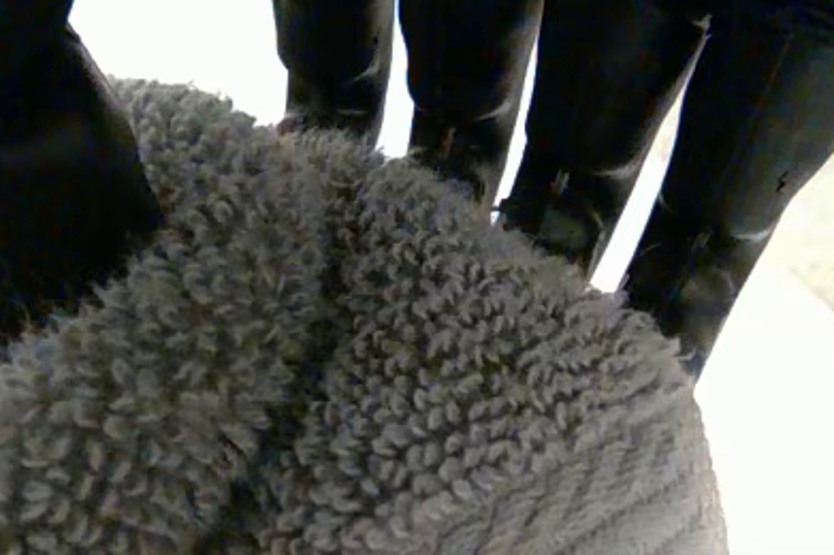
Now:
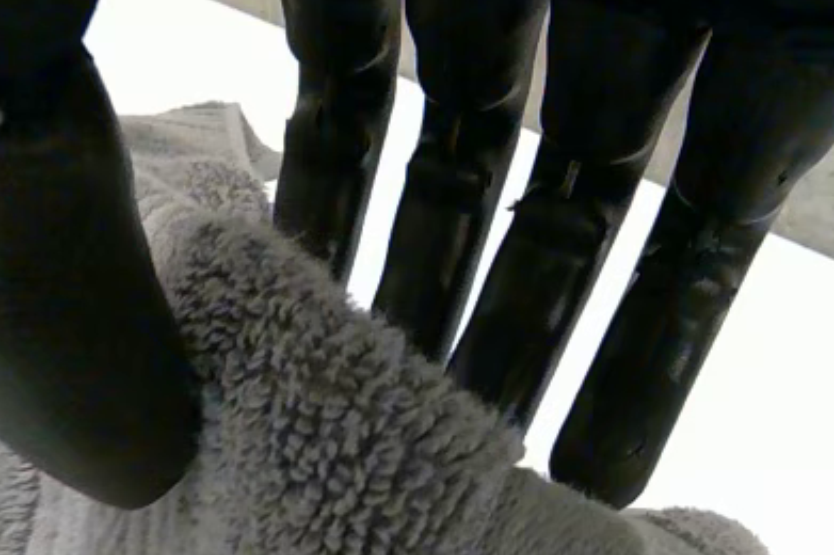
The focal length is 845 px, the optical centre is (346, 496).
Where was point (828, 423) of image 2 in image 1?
out of view
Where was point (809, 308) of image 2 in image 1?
out of view
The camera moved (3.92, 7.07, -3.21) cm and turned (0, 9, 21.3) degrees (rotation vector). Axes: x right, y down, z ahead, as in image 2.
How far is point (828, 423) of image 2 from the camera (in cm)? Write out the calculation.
In image 1: out of view, so can't triangulate
Estimated depth ~ 35.8 cm
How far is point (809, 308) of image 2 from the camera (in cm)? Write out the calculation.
In image 1: out of view, so can't triangulate
Estimated depth ~ 46.6 cm
